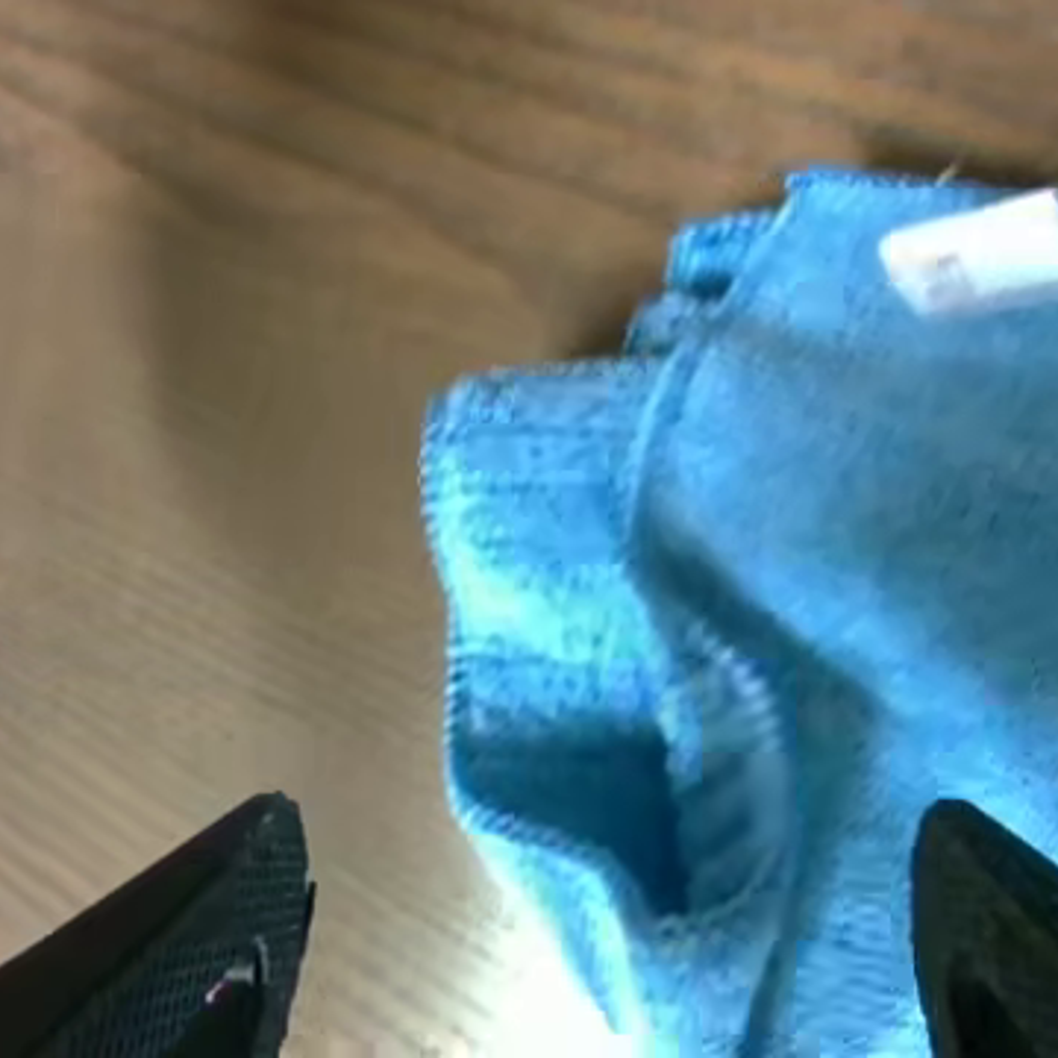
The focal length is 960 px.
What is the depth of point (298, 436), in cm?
20.3
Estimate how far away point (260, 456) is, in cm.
20.6
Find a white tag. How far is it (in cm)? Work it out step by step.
Location: (1018, 257)
Opposite edges: (1010, 199), (1027, 304)
Size in the image = √((1027 − 1010)² + (304 − 199)²) = 106 px
Physical size ≈ 1.3 cm
Distance = focal length × physical size ÷ size in the image = 960 × 1.3 ÷ 106 = 11.8 cm
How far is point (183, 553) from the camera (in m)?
0.215
